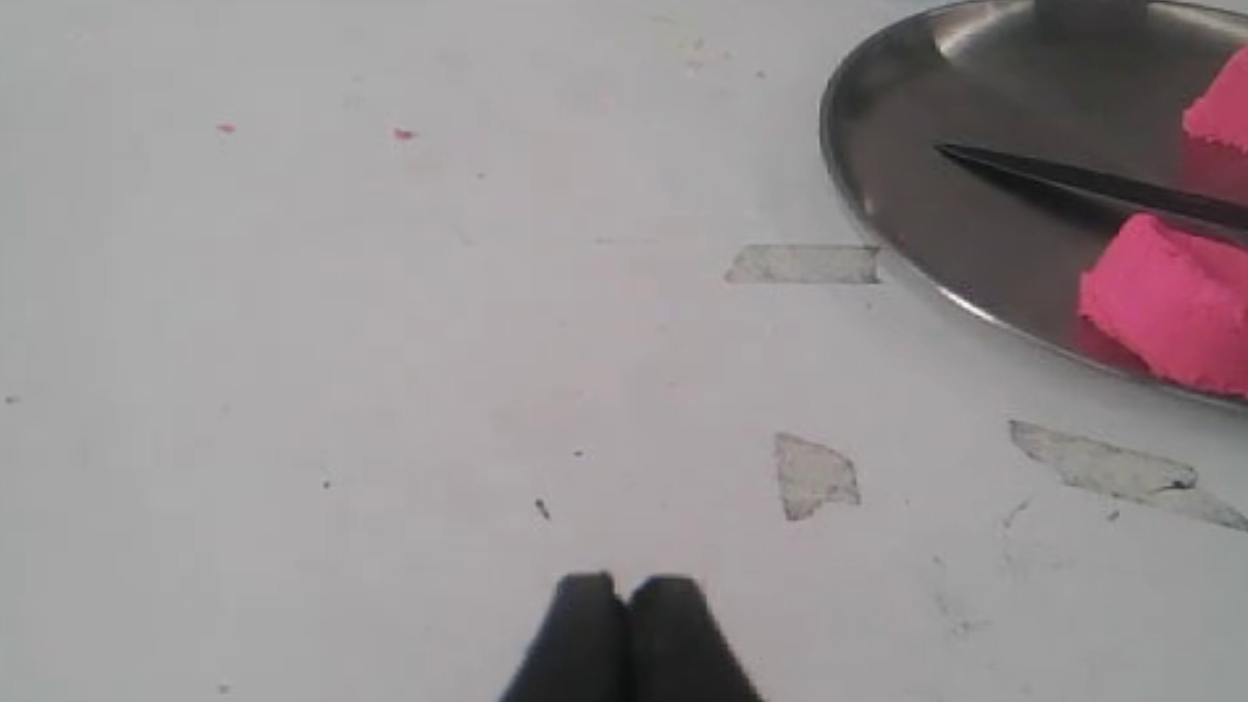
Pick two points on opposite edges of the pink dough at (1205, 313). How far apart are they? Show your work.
Actual span ≈ 4.4 cm
Opposite edges: (1183, 381), (1228, 246)
Span in the image = √((1228 − 1183)² + (381 − 246)²) = 142 px
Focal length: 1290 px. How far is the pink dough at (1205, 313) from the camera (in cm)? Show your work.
Distance from the camera = focal length × actual span / span in the image = 1290 × 4.4 / 142 = 40.0 cm
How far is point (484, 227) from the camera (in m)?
0.427
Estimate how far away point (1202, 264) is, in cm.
38.0
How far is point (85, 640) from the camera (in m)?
0.294
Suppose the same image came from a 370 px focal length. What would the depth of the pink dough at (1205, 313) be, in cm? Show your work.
Distance from the camera = focal length × actual span / span in the image = 370 × 4.4 / 142 = 11.5 cm
